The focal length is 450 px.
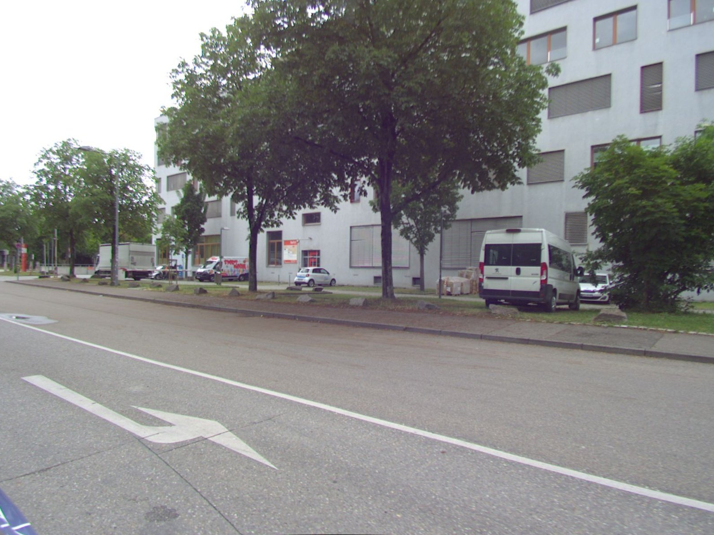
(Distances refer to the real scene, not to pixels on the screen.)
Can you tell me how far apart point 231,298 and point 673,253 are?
16.6m

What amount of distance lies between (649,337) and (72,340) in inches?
483

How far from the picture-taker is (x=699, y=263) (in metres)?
13.6

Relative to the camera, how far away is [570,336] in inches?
376

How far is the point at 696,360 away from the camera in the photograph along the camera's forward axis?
25.2ft

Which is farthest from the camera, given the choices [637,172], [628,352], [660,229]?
[637,172]

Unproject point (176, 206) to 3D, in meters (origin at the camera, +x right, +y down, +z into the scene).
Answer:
(-22.54, -7.39, 54.43)

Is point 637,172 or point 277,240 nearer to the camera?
point 637,172

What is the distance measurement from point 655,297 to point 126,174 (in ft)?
103

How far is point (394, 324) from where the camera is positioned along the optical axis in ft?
38.8

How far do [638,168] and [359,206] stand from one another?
25234mm

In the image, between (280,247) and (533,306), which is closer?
(533,306)

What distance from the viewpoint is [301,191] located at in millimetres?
21888

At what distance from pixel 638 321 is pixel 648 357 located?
3475 mm

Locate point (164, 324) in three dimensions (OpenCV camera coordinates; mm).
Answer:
(-5657, 1620, 12845)

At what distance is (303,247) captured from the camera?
4091 cm

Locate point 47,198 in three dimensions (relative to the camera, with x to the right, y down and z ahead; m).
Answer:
(-24.23, -5.30, 33.88)

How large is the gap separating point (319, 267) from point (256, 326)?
2706cm

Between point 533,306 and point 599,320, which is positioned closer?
point 599,320

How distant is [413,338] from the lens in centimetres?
1031

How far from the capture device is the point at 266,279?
43886 millimetres

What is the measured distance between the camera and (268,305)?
1778 cm

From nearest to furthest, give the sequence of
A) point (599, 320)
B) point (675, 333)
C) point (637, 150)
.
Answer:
point (675, 333) → point (599, 320) → point (637, 150)
